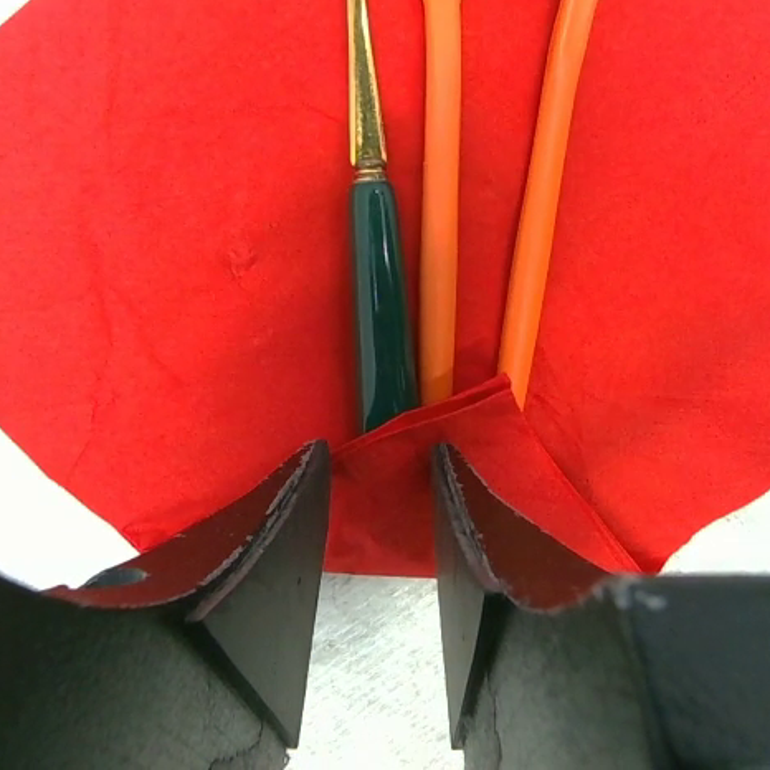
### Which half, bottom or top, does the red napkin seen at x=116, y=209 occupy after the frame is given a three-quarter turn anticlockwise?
Top

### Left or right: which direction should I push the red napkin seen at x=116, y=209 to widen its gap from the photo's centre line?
Left

